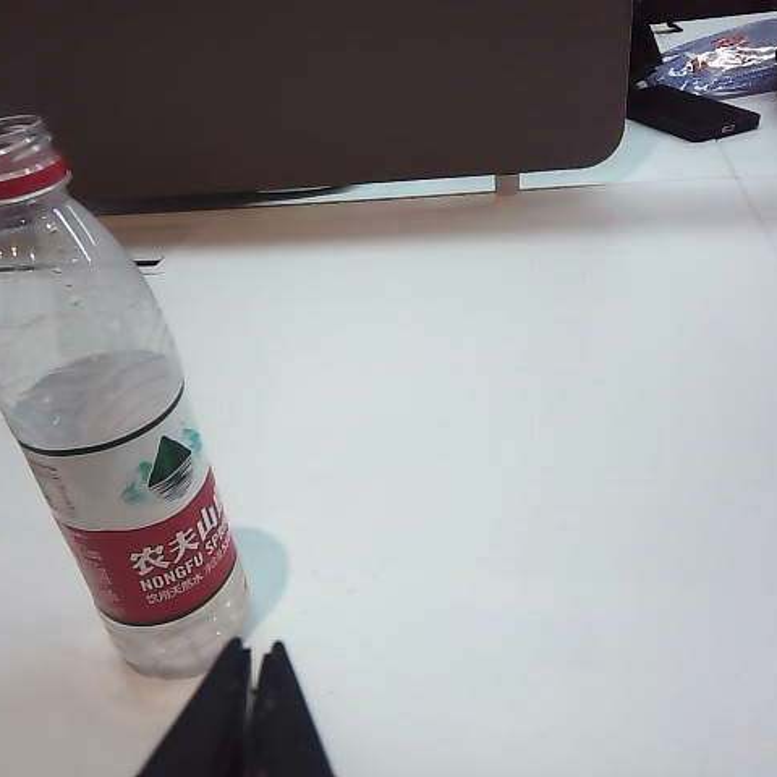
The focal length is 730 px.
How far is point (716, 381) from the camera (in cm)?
42.8
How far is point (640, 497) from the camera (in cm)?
36.2
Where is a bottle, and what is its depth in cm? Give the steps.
Location: (81, 365)
Edges: (11, 428), (178, 362)
Size in pixels = sqrt((178 - 11)^2 + (428 - 362)^2) = 180 px
Actual size ≈ 5.9 cm
Distance from the camera = focal length * actual size / size in pixels = 730 * 5.9 / 180 = 23.9 cm
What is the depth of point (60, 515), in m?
0.27
